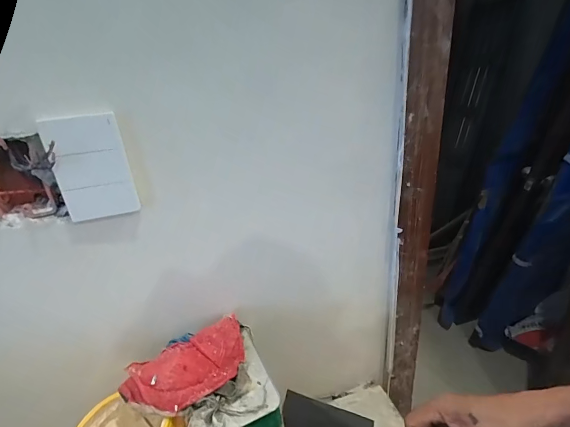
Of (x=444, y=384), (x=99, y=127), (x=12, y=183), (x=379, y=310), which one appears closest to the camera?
(x=99, y=127)

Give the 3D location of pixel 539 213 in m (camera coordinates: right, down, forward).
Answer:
(1.145, 0.001, 1.478)

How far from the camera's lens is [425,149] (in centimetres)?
52.5

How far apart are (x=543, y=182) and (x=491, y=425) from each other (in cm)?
149.4

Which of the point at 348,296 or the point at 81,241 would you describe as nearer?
the point at 81,241

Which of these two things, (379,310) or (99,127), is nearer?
(99,127)

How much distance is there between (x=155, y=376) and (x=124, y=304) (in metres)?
0.121

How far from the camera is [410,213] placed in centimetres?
56.6

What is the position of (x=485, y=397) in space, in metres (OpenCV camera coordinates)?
(0.235, 0.216, 0.384)

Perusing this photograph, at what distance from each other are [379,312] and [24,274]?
1.854 feet

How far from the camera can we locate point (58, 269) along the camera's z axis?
43.3cm

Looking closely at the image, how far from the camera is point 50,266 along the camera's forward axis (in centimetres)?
42.8

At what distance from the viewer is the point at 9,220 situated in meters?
0.391

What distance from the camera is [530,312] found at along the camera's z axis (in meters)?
1.845

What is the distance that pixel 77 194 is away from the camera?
1.278ft

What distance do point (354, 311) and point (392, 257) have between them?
0.126 meters

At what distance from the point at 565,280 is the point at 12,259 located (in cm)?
223.6

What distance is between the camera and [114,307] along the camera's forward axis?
48.3 cm

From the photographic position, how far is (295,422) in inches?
22.39

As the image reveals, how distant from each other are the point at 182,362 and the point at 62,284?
0.194 meters

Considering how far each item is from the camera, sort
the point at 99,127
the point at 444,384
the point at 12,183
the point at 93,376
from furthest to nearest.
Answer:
the point at 444,384, the point at 93,376, the point at 12,183, the point at 99,127

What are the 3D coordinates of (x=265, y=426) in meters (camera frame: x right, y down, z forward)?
(-0.024, 0.268, 0.411)

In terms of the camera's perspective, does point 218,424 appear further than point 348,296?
No
